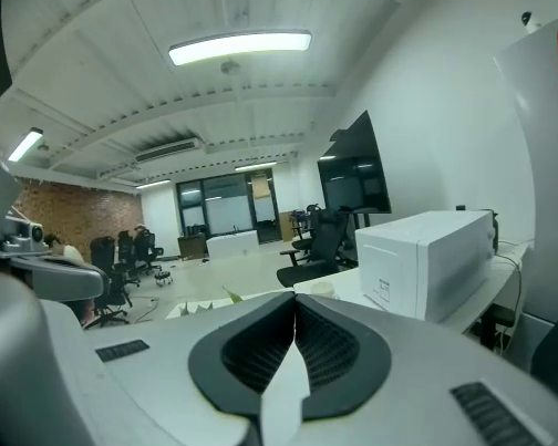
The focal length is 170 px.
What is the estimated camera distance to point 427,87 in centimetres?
71.7

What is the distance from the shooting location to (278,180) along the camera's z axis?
466.4cm

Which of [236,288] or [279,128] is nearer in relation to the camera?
[236,288]

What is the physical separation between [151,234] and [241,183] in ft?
9.376

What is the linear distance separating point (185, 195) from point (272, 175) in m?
2.652

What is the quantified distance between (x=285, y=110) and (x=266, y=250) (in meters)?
3.623

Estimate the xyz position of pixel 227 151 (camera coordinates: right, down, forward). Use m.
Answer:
(-1.261, -1.708, 3.756)

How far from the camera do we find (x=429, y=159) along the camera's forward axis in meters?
0.937

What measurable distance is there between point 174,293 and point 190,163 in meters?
3.429

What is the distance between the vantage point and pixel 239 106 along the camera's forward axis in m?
2.376

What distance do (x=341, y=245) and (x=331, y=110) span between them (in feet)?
7.060

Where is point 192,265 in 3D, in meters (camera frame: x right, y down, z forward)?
(-2.387, 1.165, 4.344)

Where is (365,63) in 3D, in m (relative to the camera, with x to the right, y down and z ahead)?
(0.911, -1.738, 1.216)

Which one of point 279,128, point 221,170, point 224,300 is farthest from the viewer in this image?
point 221,170

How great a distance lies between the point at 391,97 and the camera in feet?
3.604

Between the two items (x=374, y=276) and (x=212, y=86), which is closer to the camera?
(x=374, y=276)

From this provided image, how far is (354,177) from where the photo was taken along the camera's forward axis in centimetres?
125.6

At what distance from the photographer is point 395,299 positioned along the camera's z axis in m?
0.378

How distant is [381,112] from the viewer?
128.7 centimetres

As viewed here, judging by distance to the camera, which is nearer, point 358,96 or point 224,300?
point 224,300

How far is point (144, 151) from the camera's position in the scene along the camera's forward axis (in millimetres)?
2755

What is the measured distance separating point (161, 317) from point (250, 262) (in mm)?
2307

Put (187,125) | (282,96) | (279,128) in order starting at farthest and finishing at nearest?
(279,128) > (187,125) > (282,96)
